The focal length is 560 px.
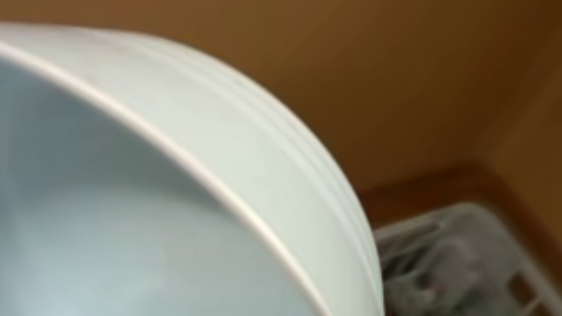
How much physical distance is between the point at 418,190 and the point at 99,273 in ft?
1.717

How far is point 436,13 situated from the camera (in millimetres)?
451

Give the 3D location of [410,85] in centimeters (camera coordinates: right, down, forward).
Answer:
(12.0, -6.6, 50.8)

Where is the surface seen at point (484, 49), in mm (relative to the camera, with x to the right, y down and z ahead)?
(197, -105, 520)

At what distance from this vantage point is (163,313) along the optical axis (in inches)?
5.61

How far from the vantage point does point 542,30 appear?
54.4 centimetres

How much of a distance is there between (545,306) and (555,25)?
29.1 cm

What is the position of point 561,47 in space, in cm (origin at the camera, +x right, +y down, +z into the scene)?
(30.4, -12.0, 57.1)

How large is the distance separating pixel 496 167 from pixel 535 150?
0.191 ft

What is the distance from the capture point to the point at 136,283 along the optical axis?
5.60 inches

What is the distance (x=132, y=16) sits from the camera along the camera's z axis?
325 millimetres

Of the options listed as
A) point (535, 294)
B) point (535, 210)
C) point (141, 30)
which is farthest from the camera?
point (535, 210)

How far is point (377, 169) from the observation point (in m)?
0.585

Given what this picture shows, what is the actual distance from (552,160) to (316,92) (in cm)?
33.4

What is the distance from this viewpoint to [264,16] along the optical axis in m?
0.370

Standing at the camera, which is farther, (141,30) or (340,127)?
(340,127)

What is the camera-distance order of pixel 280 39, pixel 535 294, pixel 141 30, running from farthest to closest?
pixel 535 294, pixel 280 39, pixel 141 30

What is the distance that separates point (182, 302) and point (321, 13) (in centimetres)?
28.8

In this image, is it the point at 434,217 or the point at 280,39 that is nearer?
the point at 280,39

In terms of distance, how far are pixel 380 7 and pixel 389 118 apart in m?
0.139

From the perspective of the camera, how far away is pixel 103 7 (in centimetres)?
31.2

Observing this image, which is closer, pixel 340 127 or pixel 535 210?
pixel 340 127

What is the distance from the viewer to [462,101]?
0.570 metres
